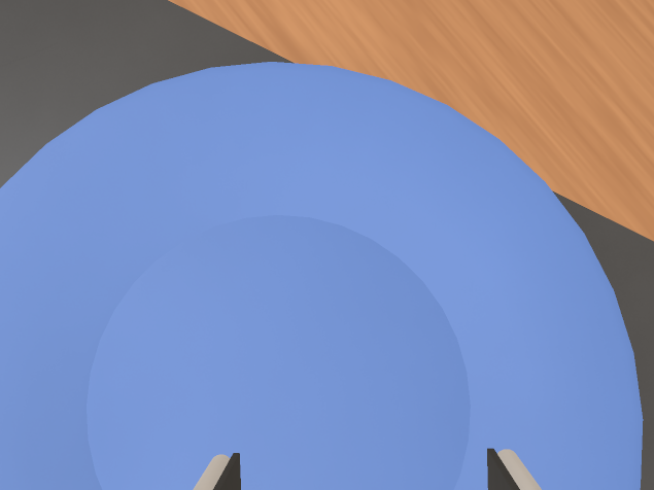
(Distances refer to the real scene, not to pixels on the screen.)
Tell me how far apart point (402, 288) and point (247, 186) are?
0.236 feet

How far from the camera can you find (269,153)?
0.181 m

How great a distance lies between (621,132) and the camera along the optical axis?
187 mm

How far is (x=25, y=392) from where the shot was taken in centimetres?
18.0

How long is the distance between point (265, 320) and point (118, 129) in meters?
0.090

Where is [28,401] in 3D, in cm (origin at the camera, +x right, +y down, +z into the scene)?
(-11.2, 5.9, 18.0)

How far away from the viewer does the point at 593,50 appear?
19.0 centimetres

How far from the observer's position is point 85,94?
0.199 metres

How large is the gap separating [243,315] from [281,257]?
0.088 feet

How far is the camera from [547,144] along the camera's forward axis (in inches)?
7.41

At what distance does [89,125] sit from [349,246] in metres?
0.106

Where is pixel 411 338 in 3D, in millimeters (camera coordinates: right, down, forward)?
(32, 36, 180)

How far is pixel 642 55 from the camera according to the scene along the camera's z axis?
18.9cm

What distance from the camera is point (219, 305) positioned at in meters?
0.185
